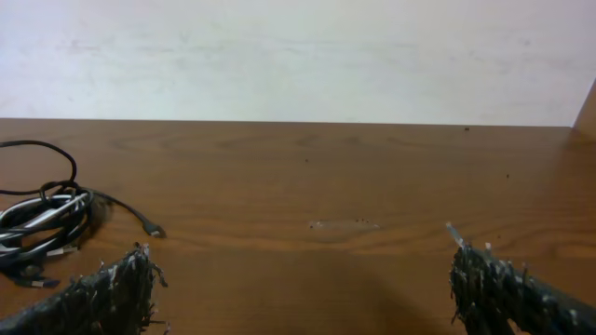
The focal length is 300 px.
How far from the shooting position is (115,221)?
0.357 metres

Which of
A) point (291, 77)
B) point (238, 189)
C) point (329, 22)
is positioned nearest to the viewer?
point (238, 189)

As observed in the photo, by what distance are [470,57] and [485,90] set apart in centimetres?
7.6

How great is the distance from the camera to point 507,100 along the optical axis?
0.581m

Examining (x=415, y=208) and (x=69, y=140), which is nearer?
(x=415, y=208)

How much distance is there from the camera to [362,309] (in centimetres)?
26.3

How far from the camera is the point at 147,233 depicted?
34.1 centimetres

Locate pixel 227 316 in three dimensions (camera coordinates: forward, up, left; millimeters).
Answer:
(256, -128, 57)

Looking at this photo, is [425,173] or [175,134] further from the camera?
[175,134]

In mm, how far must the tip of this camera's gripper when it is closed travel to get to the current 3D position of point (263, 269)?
218

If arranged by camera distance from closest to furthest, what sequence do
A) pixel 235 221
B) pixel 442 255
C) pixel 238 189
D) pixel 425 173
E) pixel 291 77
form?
pixel 442 255 < pixel 235 221 < pixel 238 189 < pixel 425 173 < pixel 291 77

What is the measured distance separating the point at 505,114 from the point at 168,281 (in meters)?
0.657

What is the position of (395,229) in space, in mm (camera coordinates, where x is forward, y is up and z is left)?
(350, -74, -116)

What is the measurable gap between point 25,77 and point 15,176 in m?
0.252

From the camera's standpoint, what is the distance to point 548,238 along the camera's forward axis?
0.339 metres

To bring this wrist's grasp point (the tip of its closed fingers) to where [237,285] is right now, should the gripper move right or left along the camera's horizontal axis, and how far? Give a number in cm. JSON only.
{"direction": "left", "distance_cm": 5.5}

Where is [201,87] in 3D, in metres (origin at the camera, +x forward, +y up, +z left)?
(0.569, 0.147, 0.176)

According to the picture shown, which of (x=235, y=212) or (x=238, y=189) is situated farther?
(x=238, y=189)

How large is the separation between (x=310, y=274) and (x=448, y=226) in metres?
0.179

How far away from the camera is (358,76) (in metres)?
0.560

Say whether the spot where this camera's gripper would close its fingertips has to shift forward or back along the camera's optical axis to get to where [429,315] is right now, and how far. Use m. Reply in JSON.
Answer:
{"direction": "forward", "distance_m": 0.163}

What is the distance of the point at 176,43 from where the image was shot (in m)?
0.529

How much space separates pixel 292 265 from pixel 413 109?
42.7 centimetres

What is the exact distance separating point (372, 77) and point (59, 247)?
0.526 meters

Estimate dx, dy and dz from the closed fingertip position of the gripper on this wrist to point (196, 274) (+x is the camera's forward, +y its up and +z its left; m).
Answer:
(0.198, -0.071, 0.096)

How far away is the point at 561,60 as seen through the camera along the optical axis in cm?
54.2

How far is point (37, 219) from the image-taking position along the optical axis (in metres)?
0.300
